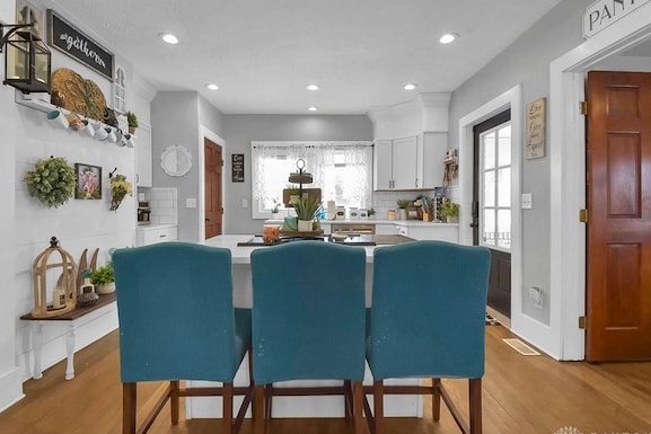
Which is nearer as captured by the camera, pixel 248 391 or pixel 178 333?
pixel 178 333

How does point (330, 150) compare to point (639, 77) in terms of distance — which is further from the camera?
point (330, 150)

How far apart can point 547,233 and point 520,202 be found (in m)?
0.42

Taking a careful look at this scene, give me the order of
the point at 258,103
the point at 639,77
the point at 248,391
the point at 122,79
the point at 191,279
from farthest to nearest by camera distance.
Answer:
the point at 258,103 → the point at 122,79 → the point at 639,77 → the point at 248,391 → the point at 191,279

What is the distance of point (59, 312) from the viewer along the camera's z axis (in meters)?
2.28

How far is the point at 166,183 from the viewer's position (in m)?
4.38

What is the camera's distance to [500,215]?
11.9ft

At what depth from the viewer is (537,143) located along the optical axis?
280 cm

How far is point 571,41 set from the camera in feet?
8.05

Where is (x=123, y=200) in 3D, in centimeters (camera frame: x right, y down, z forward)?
(-198, -17, 333)

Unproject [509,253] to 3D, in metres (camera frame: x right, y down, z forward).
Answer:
(1.81, 0.36, 3.47)

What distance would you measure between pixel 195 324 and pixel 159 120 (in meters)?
3.81

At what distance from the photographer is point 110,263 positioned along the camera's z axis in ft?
10.0

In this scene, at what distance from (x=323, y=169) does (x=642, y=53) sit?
378cm

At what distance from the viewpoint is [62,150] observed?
255 cm

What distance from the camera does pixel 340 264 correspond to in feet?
4.28

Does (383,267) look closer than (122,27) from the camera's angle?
Yes

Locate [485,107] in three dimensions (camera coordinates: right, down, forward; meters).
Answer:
(1.65, -1.13, 3.61)

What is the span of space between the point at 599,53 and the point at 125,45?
372 cm

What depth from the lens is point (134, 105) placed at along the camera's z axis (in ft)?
12.9

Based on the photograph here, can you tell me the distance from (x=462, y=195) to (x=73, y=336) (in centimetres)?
399

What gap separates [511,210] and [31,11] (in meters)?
4.02

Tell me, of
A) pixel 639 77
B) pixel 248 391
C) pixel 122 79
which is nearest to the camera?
pixel 248 391
